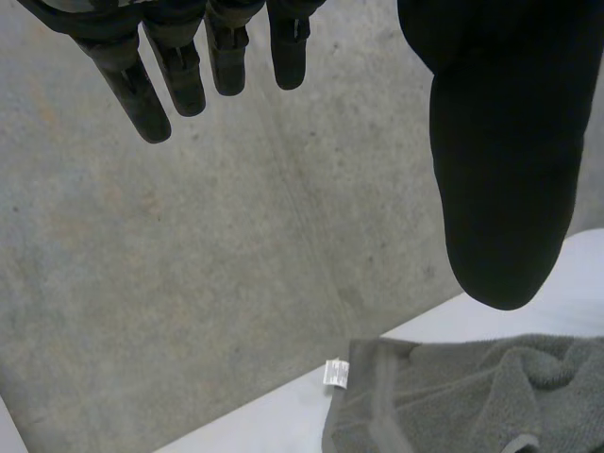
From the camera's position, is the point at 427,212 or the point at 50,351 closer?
the point at 50,351

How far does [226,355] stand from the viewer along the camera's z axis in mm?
678

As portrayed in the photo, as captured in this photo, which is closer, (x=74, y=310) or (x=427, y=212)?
(x=74, y=310)

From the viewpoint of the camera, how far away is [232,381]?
0.680 meters

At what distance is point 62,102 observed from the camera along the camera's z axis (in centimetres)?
60.5

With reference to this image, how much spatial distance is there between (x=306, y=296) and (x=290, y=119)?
0.342 meters

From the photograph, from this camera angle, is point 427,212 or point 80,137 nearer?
point 80,137

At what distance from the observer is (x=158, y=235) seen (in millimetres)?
646

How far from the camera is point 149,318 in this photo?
0.643 m

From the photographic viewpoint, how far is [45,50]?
59.9cm

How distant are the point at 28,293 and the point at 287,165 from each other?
0.485 meters

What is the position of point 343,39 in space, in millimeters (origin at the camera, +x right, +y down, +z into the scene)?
(82, -380, 734)

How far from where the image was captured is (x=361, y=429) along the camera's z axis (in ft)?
1.738

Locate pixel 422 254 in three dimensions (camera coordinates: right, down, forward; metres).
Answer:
(0.252, 0.052, 0.781)

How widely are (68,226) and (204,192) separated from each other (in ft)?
0.745

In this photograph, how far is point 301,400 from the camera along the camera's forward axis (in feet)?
2.091

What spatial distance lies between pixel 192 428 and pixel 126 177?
1.507 ft

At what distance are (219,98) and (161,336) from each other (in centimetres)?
43.8

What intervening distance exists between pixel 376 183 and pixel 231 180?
28.9 centimetres

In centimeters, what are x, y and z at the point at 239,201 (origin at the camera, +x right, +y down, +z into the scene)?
(-11.7, -5.2, 68.3)

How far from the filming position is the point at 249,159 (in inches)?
27.07
